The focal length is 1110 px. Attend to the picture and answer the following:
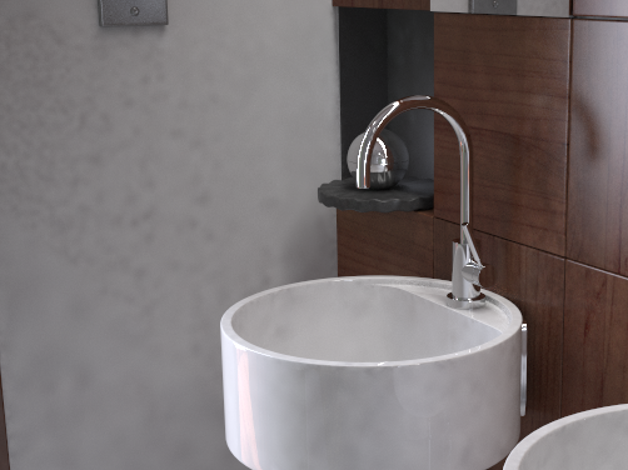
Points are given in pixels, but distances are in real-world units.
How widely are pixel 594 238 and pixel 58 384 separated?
914 millimetres

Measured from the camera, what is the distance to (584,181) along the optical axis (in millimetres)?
1415

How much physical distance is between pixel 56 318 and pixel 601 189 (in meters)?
0.90

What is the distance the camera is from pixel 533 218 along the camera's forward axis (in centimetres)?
152

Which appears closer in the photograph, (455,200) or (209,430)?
(455,200)

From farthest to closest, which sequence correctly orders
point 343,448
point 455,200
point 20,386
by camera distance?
point 20,386 → point 455,200 → point 343,448

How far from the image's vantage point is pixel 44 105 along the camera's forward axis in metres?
1.74

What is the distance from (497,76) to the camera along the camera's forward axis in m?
1.55

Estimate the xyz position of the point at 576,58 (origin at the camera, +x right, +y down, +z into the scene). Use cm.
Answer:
(34, -23, 140)

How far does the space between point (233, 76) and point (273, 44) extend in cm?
9

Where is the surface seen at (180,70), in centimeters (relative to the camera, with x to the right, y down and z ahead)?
(-21, -27, 183)

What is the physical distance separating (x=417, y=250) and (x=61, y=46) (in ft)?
2.08

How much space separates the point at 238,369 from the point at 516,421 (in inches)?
14.9

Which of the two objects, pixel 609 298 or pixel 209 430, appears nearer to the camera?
pixel 609 298

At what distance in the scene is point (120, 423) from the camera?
1.90 m

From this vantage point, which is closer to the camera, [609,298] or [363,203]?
[609,298]

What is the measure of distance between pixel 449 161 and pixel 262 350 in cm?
47

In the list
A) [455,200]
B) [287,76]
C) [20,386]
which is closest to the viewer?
[455,200]

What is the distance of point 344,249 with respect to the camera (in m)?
2.01

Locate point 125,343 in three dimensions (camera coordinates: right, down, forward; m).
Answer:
(-0.31, 0.18, 1.88)

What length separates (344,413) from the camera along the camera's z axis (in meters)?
1.35

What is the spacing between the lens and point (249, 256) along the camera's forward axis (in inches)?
77.0

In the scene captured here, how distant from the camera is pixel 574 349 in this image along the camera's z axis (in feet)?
4.84
